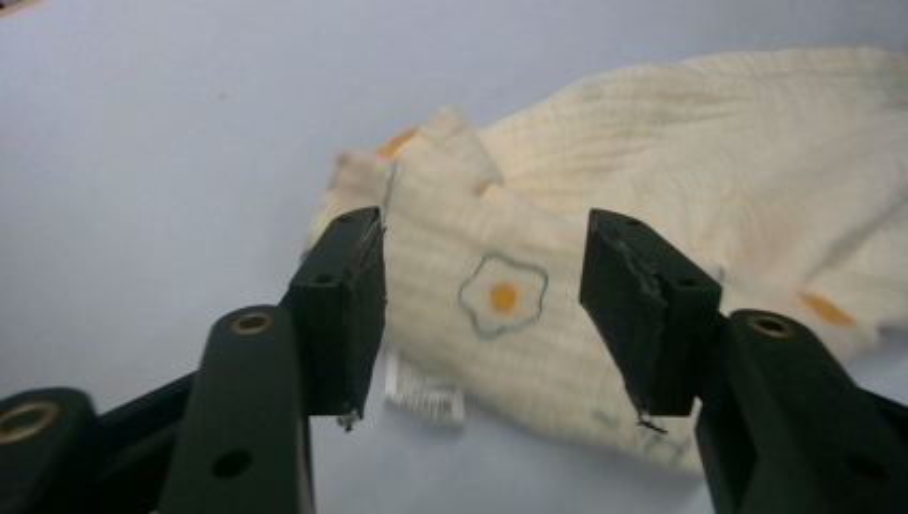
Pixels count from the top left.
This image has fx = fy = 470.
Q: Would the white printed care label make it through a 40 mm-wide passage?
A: Yes.
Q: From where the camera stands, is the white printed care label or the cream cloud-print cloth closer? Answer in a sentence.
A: The white printed care label is closer.
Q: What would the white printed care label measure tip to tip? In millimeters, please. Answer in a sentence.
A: It measures roughly 33 mm.
